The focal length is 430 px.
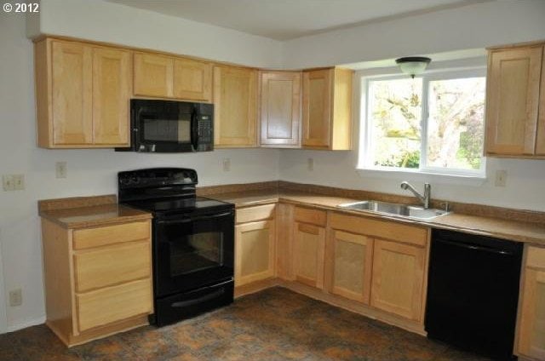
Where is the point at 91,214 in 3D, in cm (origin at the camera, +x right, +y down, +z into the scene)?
(-127, 24, 299)

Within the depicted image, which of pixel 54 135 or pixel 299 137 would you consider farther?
pixel 299 137

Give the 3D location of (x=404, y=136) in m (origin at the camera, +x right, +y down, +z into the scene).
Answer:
(1.19, -0.39, 3.84)

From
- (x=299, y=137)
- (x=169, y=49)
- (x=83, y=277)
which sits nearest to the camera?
(x=83, y=277)

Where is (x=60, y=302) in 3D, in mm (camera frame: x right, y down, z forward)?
(-1455, 840, 2941)

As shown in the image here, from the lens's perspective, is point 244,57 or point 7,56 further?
point 244,57

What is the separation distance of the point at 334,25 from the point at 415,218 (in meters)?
1.72

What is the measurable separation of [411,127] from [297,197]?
3.93ft

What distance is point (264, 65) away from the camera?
4.06 metres

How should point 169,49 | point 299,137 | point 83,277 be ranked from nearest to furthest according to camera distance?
point 83,277
point 169,49
point 299,137

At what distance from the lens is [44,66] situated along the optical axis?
284cm

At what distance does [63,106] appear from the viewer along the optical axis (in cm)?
288

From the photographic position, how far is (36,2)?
109 inches

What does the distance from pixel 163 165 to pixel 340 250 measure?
66.3 inches

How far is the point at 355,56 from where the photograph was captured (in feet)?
11.9

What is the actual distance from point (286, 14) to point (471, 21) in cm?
131

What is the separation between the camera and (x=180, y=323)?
3.23 meters

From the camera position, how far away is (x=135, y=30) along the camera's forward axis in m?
3.14

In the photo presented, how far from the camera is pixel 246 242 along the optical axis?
3730 mm

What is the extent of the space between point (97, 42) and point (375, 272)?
8.62 ft

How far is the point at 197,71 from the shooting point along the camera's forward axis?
11.7ft

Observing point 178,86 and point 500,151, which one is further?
point 178,86

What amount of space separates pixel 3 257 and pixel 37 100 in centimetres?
113
